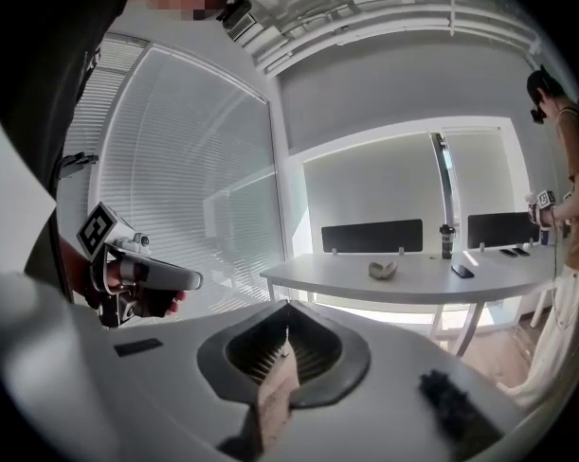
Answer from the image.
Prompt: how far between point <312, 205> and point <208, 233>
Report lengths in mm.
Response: 1024

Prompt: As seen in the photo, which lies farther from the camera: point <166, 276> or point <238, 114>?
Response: point <238, 114>

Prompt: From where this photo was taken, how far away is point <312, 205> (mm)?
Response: 1444

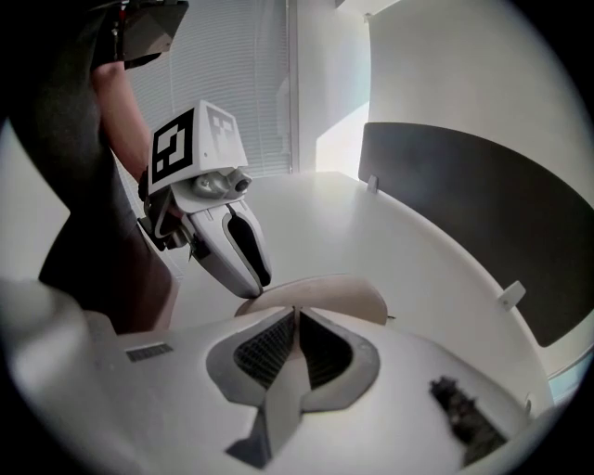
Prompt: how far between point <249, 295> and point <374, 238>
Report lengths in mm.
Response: 267

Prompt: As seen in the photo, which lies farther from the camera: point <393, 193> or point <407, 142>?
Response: point <393, 193>

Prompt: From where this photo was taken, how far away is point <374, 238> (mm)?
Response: 280

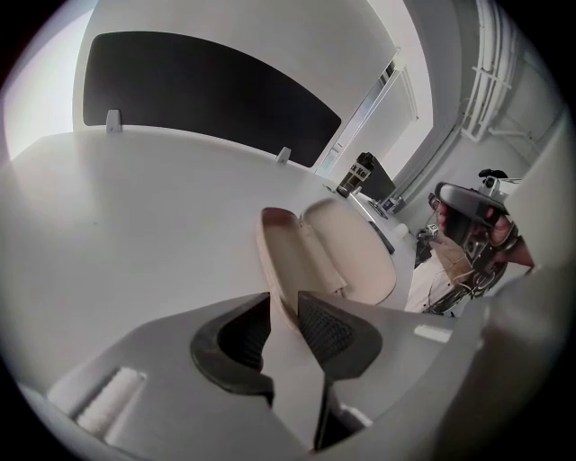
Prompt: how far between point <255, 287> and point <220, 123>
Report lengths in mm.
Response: 413

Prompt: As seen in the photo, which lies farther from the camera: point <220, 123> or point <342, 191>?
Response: point <342, 191>

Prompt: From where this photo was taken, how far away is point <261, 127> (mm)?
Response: 355

